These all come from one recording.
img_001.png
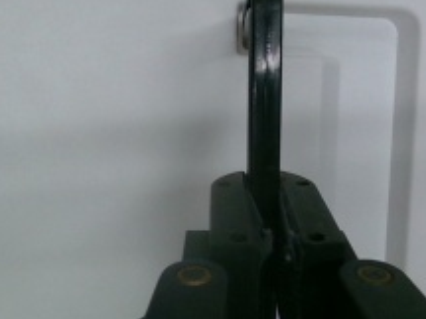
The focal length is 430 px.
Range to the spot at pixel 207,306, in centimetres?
6.4

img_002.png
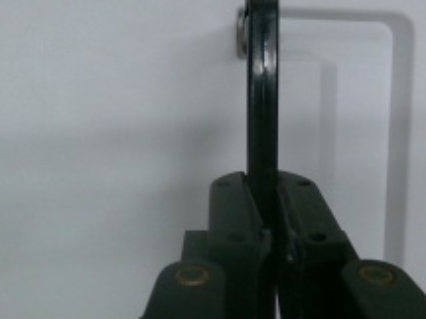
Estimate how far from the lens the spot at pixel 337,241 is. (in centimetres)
7.8

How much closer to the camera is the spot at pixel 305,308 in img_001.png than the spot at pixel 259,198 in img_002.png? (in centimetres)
2.2

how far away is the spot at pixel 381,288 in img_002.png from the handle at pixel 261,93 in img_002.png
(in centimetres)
4.7

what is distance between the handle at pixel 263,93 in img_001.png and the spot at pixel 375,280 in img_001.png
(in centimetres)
4.4

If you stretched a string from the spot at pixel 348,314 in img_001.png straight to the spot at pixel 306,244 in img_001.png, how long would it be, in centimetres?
1.4

